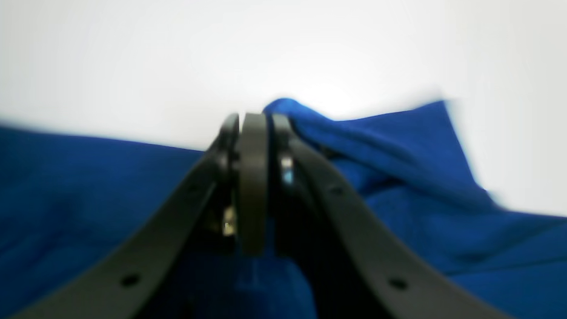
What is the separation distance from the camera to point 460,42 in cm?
25.3

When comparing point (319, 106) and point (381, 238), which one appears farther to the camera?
point (319, 106)

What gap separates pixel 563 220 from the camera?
21.5cm

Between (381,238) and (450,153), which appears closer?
(381,238)

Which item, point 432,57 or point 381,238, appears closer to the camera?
point 381,238

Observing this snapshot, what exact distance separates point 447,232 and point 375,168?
0.187ft

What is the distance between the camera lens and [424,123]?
0.242 metres

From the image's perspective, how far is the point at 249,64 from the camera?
0.255m

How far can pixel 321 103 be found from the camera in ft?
0.818

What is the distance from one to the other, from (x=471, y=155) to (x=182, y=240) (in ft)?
0.765

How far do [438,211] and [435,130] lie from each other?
2.47 inches

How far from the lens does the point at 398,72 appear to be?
251 millimetres

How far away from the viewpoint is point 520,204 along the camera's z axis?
9.31 inches

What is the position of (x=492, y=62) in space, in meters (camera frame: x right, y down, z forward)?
(0.151, -0.071, 0.251)

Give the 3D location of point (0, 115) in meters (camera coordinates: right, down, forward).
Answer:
(-0.229, -0.035, 0.253)

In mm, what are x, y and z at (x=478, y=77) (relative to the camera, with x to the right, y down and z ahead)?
(140, -59, 249)

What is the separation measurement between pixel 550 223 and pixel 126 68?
12.29 inches

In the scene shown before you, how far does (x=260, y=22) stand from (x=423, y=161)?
0.158 metres

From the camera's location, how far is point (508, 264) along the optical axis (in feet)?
0.673

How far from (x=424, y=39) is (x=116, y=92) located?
239 millimetres

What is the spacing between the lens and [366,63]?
0.253 meters
